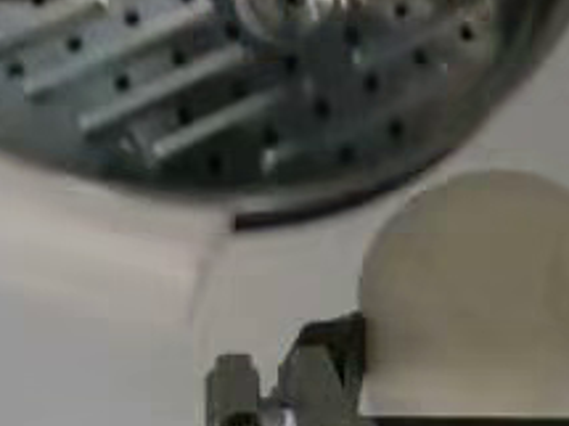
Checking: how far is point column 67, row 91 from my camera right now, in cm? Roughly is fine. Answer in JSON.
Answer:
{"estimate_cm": 37}
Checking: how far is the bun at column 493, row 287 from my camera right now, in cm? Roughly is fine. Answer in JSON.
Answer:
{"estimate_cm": 22}
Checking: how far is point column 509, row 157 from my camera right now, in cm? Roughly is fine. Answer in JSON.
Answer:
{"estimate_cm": 53}
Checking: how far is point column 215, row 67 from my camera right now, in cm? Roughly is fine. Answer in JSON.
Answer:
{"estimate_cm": 38}
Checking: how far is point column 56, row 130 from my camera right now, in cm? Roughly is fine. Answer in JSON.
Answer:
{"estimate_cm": 37}
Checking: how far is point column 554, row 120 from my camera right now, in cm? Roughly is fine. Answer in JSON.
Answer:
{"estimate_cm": 53}
